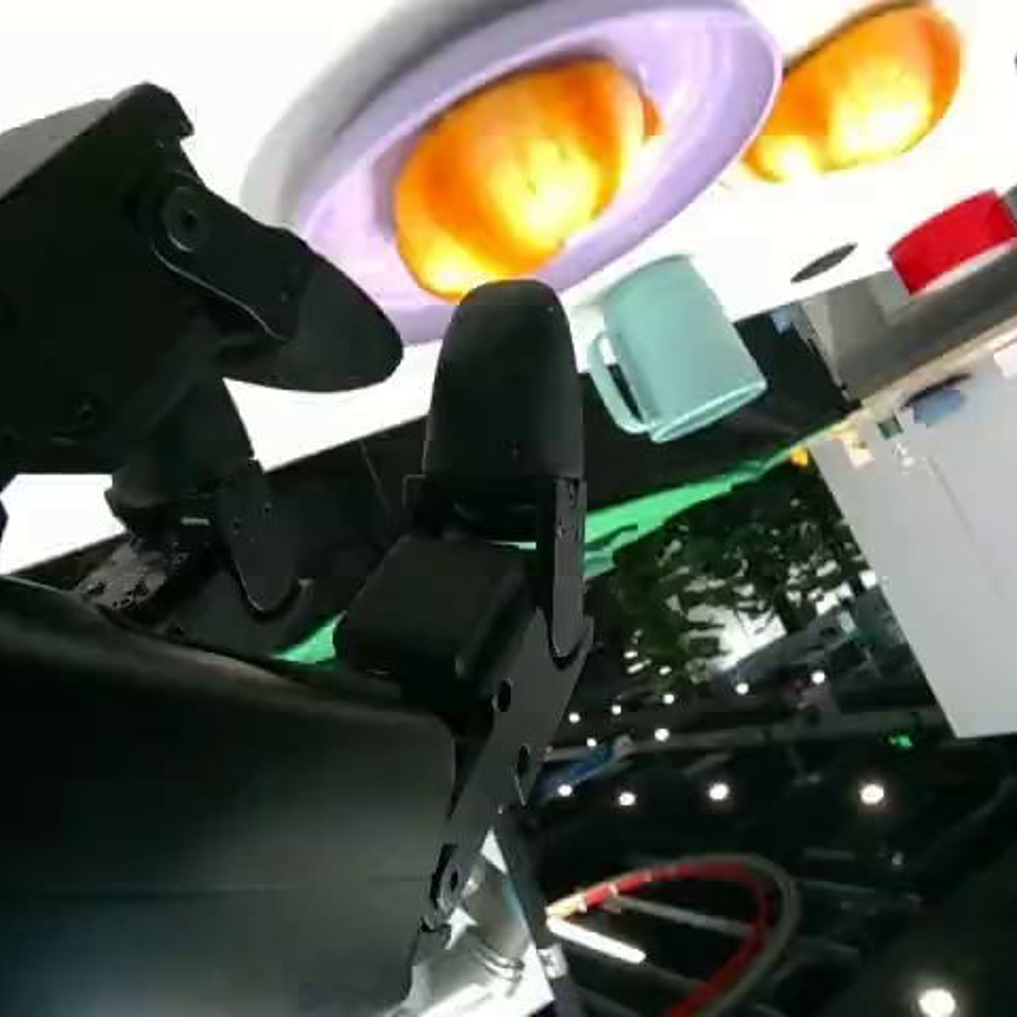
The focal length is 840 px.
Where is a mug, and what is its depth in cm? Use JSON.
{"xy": [681, 350], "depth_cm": 49.5}
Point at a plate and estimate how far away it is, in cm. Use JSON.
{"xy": [725, 77], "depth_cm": 30.2}
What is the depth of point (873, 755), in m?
4.034
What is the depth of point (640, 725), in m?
4.617
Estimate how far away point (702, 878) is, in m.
4.125
